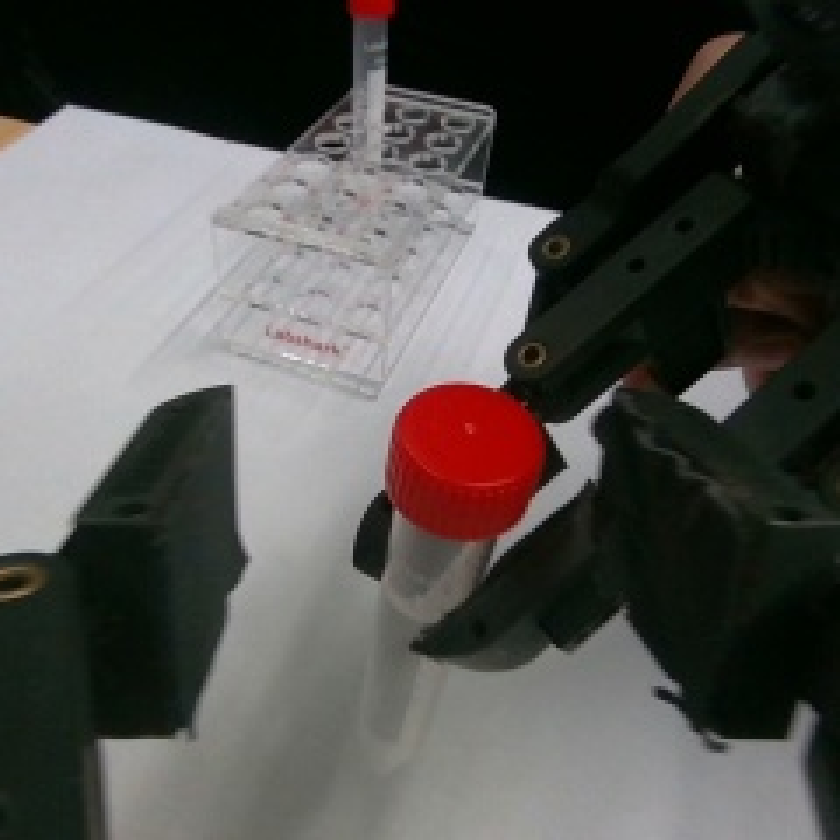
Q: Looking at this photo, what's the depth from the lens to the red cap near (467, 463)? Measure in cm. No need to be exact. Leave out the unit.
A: 10
